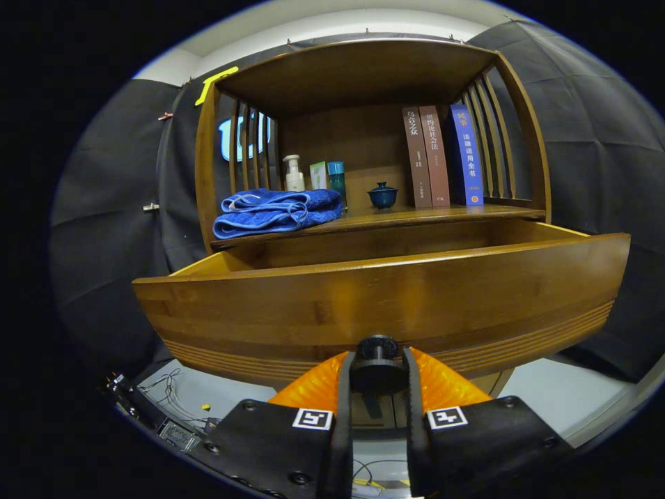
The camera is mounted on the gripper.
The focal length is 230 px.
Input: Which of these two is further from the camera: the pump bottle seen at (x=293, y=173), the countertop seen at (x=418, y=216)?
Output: the pump bottle
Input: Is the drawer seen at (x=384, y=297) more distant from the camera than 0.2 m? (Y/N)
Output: N
